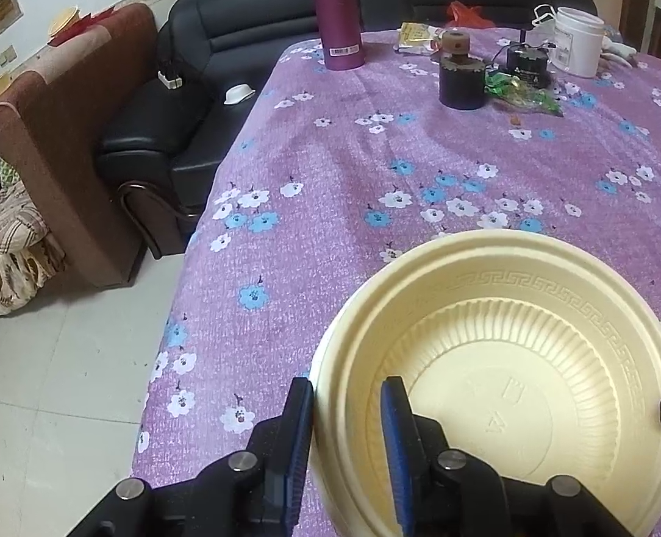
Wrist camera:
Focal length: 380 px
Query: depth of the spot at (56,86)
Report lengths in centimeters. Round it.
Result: 85 centimeters.
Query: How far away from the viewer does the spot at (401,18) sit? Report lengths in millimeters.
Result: 1197 millimeters.
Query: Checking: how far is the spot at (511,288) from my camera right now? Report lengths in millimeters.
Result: 155 millimeters.
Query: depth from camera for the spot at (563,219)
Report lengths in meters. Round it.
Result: 0.28 meters.
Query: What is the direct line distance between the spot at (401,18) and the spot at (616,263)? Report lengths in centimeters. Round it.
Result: 136 centimeters.
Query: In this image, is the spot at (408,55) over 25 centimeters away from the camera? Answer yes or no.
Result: Yes.
